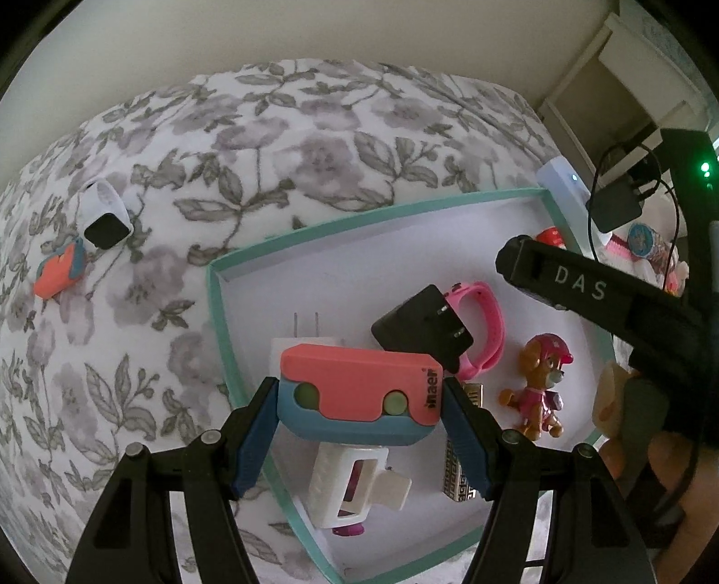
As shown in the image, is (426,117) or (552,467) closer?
(552,467)

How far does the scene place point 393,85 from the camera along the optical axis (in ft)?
0.84

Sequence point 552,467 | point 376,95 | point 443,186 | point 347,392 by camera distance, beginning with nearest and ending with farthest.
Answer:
point 552,467, point 347,392, point 443,186, point 376,95

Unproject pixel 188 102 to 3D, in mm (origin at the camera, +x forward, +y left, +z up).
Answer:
(213, 187, 215)

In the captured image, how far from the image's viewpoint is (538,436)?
144mm

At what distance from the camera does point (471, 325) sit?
0.604 feet

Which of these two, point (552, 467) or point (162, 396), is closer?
point (552, 467)

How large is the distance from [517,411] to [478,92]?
0.39 metres

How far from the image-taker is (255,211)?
185 mm

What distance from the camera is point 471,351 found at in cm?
17.8

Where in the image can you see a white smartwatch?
(105, 221)

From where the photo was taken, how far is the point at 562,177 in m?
0.23

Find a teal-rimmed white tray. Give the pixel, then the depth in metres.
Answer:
(219,307), 0.142 metres

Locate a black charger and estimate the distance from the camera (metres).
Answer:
[423,325], 0.126 metres

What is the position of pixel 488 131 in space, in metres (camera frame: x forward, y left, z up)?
(0.260, -0.149, 0.189)

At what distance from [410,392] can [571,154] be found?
49.3cm

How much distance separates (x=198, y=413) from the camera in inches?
5.68

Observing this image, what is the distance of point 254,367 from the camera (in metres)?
0.16

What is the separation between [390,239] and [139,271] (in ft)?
0.62

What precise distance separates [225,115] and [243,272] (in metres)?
0.18
